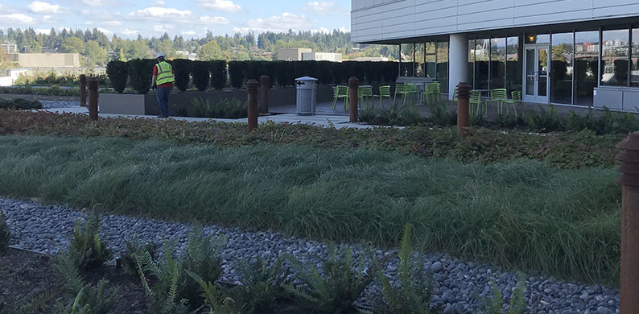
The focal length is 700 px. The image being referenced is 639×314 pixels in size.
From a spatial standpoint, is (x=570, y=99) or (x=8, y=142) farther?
(x=570, y=99)

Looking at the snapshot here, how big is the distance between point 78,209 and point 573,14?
1697cm

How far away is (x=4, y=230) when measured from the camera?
5.75 m

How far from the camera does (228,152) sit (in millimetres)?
9494

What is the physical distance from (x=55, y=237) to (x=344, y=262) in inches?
131

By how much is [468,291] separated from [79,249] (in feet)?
9.07

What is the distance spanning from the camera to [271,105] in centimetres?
2518

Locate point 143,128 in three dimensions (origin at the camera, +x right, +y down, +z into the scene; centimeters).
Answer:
(-326, -53, 1299)

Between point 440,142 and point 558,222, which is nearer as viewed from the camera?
point 558,222

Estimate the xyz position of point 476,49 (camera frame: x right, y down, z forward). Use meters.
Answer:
(6.76, -4.64, 30.12)

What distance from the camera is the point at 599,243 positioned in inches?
201

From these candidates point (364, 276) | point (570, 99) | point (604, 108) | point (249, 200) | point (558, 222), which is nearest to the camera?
point (364, 276)

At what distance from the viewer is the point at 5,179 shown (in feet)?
28.3

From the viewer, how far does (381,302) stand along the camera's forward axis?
4.06m

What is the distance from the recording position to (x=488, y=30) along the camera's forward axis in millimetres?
26255

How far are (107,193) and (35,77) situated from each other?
163ft

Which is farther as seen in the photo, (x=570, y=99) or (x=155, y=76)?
(x=570, y=99)

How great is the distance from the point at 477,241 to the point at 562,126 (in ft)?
31.4

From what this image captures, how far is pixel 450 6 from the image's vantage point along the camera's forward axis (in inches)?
1080

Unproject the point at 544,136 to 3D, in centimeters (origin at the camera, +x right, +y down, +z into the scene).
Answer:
(366, -34, 1142)

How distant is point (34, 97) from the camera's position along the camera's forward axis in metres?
32.1

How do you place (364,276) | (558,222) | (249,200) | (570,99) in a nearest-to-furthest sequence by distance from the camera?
(364,276) → (558,222) → (249,200) → (570,99)

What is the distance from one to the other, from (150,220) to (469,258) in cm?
326
